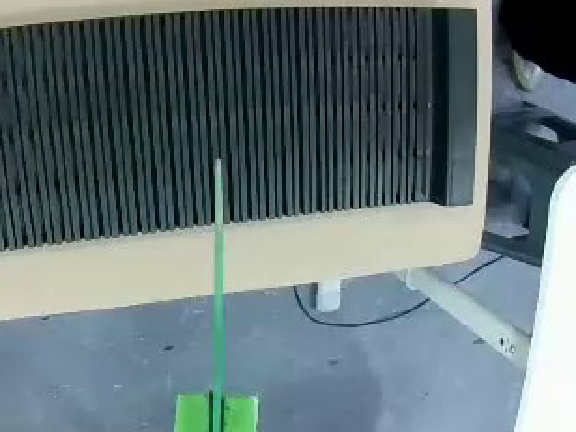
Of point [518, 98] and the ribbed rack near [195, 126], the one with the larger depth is point [518, 98].
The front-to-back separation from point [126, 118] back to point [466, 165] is 0.087 m.
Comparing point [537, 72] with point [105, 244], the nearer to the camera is point [105, 244].
